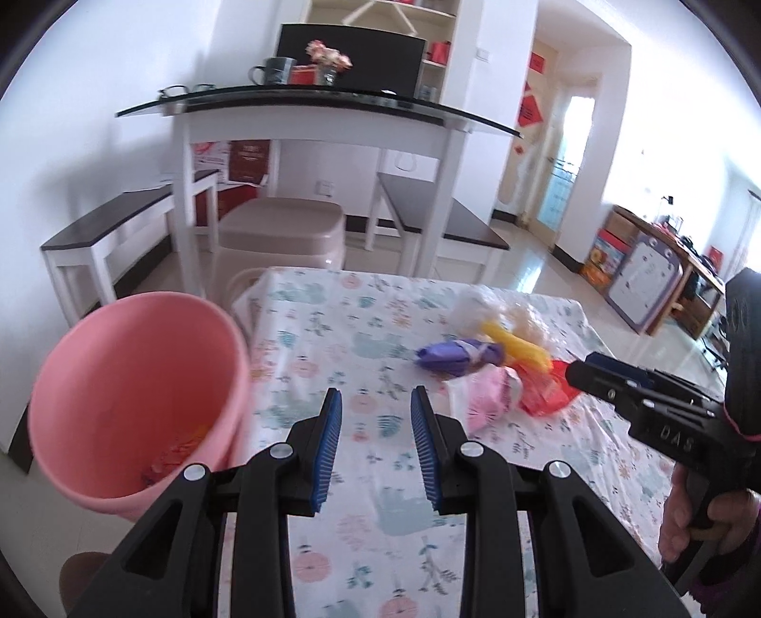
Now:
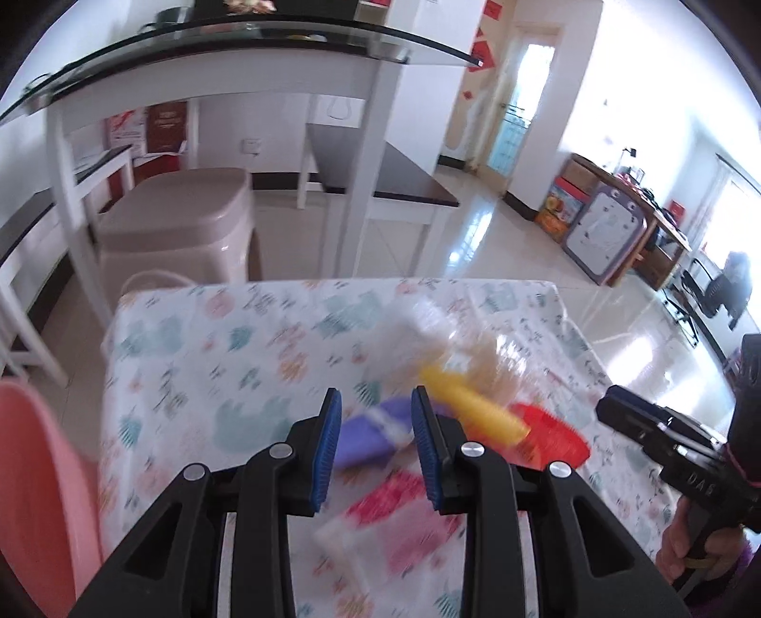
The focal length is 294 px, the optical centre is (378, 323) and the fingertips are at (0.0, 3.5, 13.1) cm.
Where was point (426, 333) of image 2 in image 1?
[486, 302]
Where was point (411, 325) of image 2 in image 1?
[476, 298]
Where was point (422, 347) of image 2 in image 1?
[483, 311]
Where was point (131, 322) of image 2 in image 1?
[283, 282]
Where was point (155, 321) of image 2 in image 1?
[303, 284]
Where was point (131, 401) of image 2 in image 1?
[287, 323]
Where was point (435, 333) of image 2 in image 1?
[492, 304]
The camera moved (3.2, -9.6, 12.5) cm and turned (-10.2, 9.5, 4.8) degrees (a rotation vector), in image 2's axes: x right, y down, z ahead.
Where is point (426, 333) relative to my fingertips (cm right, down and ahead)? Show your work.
Same point in image 1: (486, 302)
Lens distortion: small
Without the rotation = (486, 302) rotated by (10.2, -9.5, -4.8) degrees = (432, 243)
Shift in y = 243 - 333 = -90 px
Pixels from centre = 243 - 323 = -80 px
Depth = (focal length * move down - pixels from centre * move ahead) / shift = (294 * (-9.6) - (-80) * 12.5) / (-90) = (-2822.4 - (-1000)) / (-90) = -1822.4 / (-90) = 20.2 cm
Right of the camera = (x - centre x) * depth / focal length = (426 - 378) * 20.2 / 294 = 3.3 cm
Down from the camera = (y - centre y) * depth / focal length = (333 - 323) * 20.2 / 294 = 0.7 cm
From the fingertips = (right, down, depth) - fingertips = (3.3, 0.7, 20.2) - (0.0, 3.5, 13.1) = (3.3, -2.8, 7.1) cm
Between the fingers? no
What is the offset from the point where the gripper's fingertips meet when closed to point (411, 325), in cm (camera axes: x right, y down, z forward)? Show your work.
Same point in image 1: (476, 298)
Lens distortion: small
Without the rotation = (476, 298) rotated by (10.2, -9.5, -4.8) degrees = (422, 240)
Shift in y = 240 - 325 = -85 px
Pixels from centre = 240 - 323 = -83 px
Depth = (focal length * move down - pixels from centre * move ahead) / shift = (294 * (-9.6) - (-83) * 12.5) / (-85) = (-2822.4 - (-1037.5)) / (-85) = -1784.9 / (-85) = 21.0 cm
Right of the camera = (x - centre x) * depth / focal length = (411 - 378) * 21.0 / 294 = 2.4 cm
Down from the camera = (y - centre y) * depth / focal length = (325 - 323) * 21.0 / 294 = 0.1 cm
From the fingertips = (right, down, depth) - fingertips = (2.4, 0.1, 21.0) - (0.0, 3.5, 13.1) = (2.4, -3.4, 7.9) cm
Between the fingers? no
